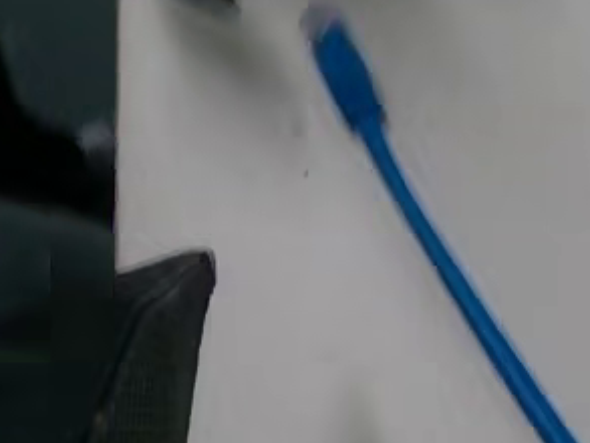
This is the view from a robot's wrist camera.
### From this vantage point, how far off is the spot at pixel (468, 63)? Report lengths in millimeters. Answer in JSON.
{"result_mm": 201}

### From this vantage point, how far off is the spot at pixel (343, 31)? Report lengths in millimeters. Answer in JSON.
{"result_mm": 215}

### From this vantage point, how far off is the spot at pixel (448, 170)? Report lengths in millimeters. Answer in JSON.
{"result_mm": 184}

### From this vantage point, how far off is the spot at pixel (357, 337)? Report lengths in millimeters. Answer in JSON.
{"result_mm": 167}

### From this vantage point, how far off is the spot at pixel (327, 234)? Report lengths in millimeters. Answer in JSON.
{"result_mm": 184}

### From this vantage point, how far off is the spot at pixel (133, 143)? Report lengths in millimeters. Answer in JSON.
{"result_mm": 217}

